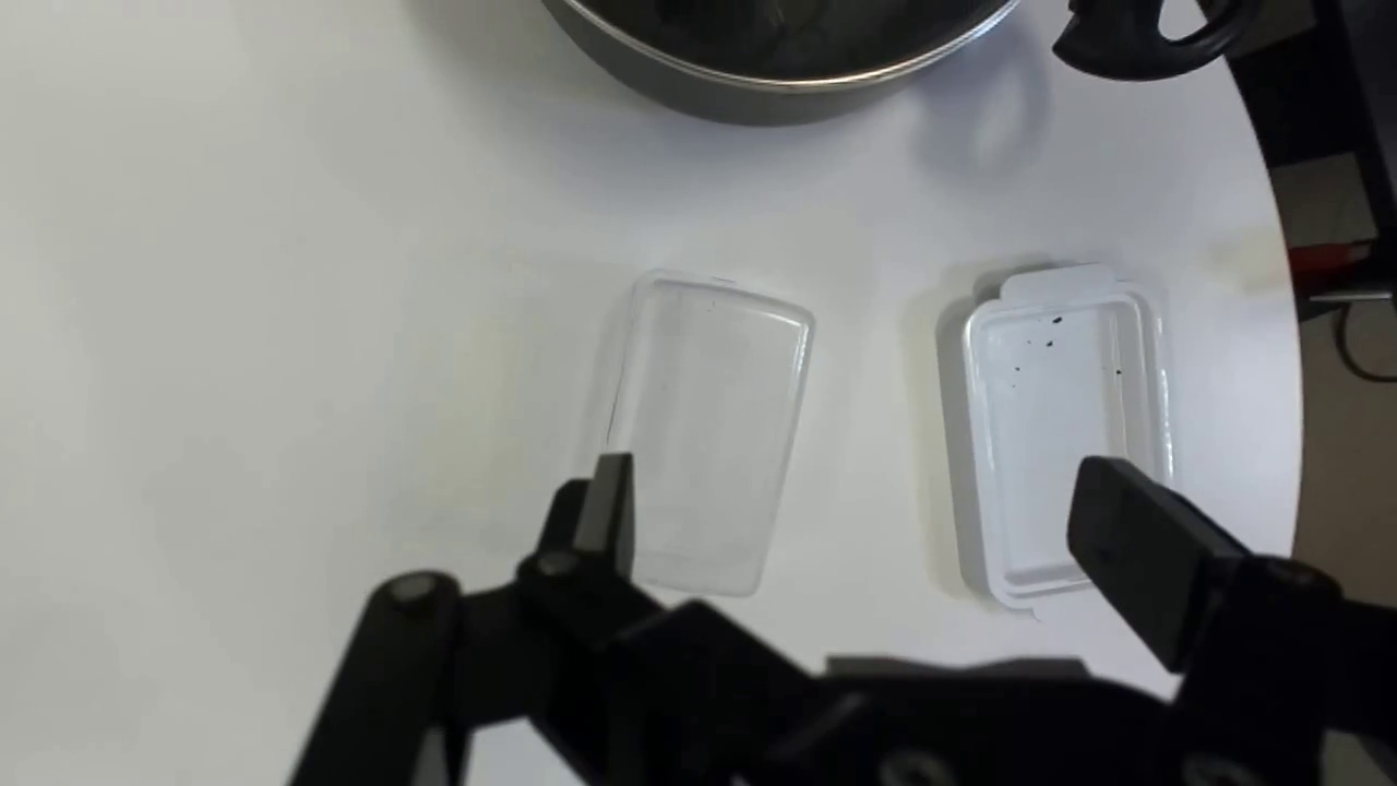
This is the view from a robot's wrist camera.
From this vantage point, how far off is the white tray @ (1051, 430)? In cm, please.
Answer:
42.3 centimetres.
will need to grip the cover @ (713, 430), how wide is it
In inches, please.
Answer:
3.8 inches.
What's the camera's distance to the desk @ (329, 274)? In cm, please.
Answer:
40.2 centimetres.
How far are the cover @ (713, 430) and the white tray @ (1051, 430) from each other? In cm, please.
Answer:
17.9 centimetres.
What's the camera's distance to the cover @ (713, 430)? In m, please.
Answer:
0.417 metres.
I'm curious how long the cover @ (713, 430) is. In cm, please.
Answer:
16.3 centimetres.
